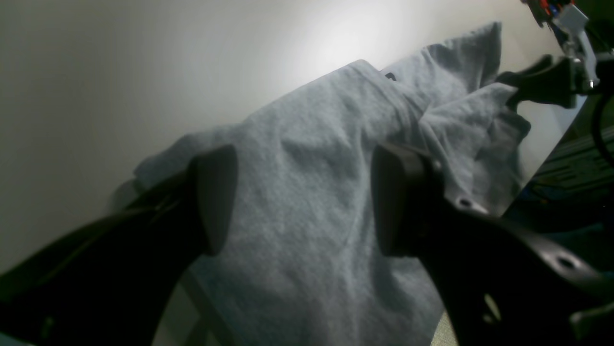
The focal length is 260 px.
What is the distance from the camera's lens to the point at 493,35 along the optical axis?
38.0 cm

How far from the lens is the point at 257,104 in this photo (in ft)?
0.789

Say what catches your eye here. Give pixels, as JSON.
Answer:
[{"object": "T-shirt", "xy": [312, 144]}]

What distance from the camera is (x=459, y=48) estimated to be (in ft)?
1.206

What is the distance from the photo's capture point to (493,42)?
1.249 feet

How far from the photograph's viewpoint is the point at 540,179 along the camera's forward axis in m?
0.813

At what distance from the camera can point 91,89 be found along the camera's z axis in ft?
0.615

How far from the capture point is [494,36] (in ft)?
1.248
